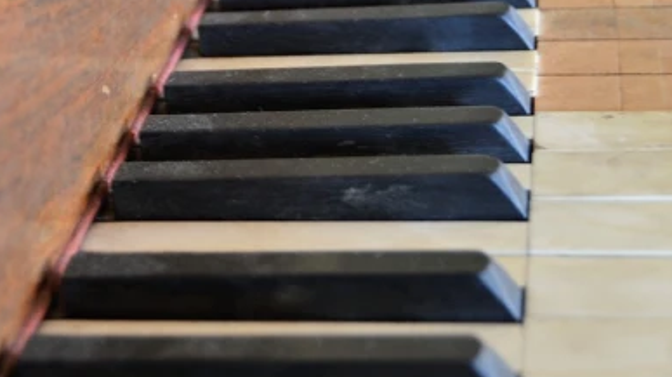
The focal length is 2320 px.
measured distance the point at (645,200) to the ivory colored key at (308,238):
2.6 in
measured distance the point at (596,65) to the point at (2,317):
6.3 in
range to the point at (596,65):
20.1 in
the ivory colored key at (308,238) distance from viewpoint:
17.8 in
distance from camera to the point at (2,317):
16.5 in
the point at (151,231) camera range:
18.0 in
